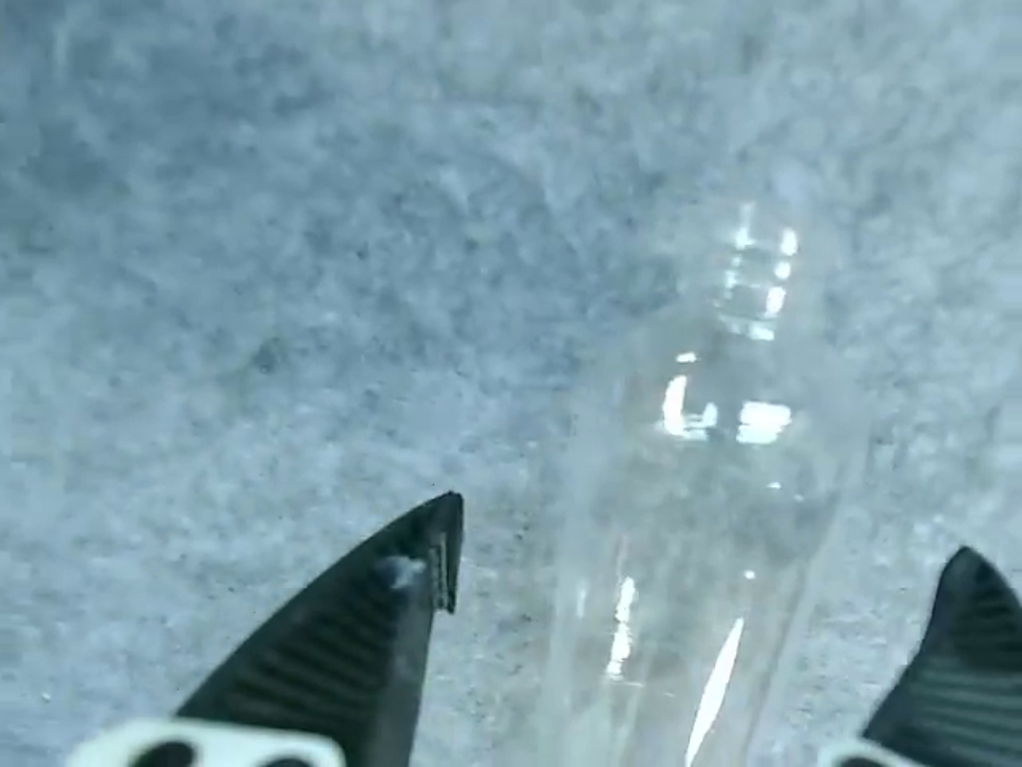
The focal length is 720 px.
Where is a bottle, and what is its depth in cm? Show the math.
Position in the image: (711, 456)
Opposite edges: (564, 475), (839, 501)
Apparent size = √((839 − 564)² + (501 − 475)²) = 276 px
Physical size ≈ 5.3 cm
Depth = focal length × physical size / apparent size = 720 × 5.3 / 276 = 13.8 cm
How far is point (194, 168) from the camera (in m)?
0.117
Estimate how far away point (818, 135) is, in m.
0.110
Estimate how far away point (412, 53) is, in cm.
10.8
